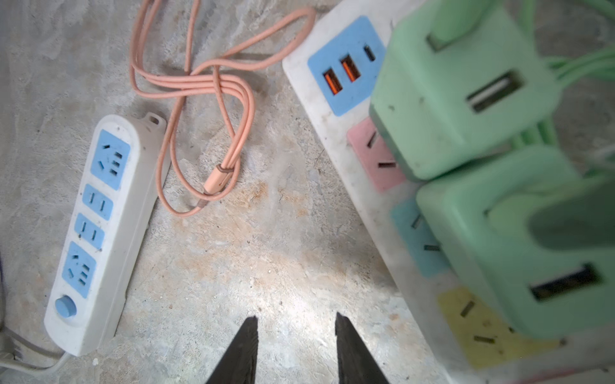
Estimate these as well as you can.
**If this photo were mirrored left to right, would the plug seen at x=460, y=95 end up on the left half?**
yes

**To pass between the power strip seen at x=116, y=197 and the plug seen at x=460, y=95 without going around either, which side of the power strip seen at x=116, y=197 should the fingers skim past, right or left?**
right

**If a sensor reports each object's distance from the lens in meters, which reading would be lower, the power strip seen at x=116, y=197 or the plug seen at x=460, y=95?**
the plug

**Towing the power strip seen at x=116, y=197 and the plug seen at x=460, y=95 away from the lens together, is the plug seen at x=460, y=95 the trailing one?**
yes

